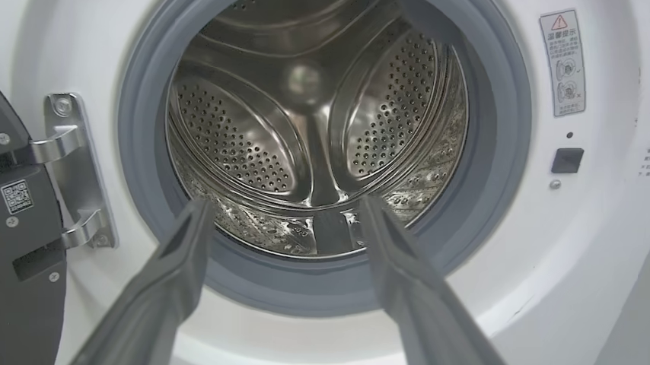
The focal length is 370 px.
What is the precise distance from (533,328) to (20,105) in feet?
1.640

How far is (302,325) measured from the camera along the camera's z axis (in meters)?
0.397

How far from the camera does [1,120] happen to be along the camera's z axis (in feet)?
0.725

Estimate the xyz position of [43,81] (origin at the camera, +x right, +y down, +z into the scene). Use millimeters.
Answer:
(-214, -77, 265)

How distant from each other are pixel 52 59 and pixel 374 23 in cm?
49.3

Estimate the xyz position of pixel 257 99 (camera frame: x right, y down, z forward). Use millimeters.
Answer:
(-121, -148, 664)

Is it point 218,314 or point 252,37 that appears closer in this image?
point 218,314

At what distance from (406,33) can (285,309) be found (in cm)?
49.4

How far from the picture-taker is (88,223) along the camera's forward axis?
0.981 feet

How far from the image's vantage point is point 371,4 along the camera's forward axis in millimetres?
608

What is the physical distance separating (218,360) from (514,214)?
33.1 centimetres

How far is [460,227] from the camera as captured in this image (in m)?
0.360

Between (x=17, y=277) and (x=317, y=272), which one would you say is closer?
(x=17, y=277)

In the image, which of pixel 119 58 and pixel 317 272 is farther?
pixel 317 272

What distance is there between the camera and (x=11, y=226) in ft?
0.777

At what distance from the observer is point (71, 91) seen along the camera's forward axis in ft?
0.898

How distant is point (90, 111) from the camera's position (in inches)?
11.10
